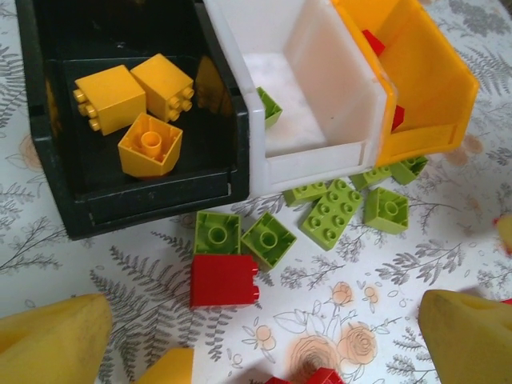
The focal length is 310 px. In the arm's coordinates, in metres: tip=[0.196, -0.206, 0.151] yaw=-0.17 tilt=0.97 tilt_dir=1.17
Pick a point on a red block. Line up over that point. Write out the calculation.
Red block: pixel (221, 278)
Where the gripper would land: (202, 333)
Gap right in the picture ~ 0.005 m
Gap up in the picture ~ 0.030 m
Picture right, in the arm's axes = (cos(yaw), sin(yaw)) = (cos(-0.17), sin(-0.17)) = (0.986, -0.169)
Picture up, in the arm's axes = (-sin(yaw), cos(yaw)) = (0.169, 0.986)
Move = gap right * picture right + gap up * picture up = 0.005 * (0.986, -0.169) + 0.030 * (0.169, 0.986) = (0.010, 0.029) m
Target = tip + move = (0.196, -0.206) + (0.010, 0.029) = (0.206, -0.177) m
Distance to move = sqrt(0.010**2 + 0.029**2) = 0.031 m
Lined up before moving (within 0.02 m)? 0.031 >= 0.02, so no
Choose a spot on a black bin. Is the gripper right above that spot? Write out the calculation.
Black bin: pixel (74, 39)
Where the gripper would land: (202, 333)
Gap right in the picture ~ -0.124 m
Gap up in the picture ~ 0.214 m
Picture right, in the arm's axes = (cos(yaw), sin(yaw)) = (cos(-0.17), sin(-0.17)) = (0.986, -0.169)
Picture up, in the arm's axes = (-sin(yaw), cos(yaw)) = (0.169, 0.986)
Move = gap right * picture right + gap up * picture up = -0.124 * (0.986, -0.169) + 0.214 * (0.169, 0.986) = (-0.086, 0.232) m
Target = tip + move = (0.196, -0.206) + (-0.086, 0.232) = (0.110, 0.026) m
Distance to move = sqrt((-0.086)**2 + 0.232**2) = 0.247 m
Lined up (within 0.02 m)? 0.247 >= 0.02, so no
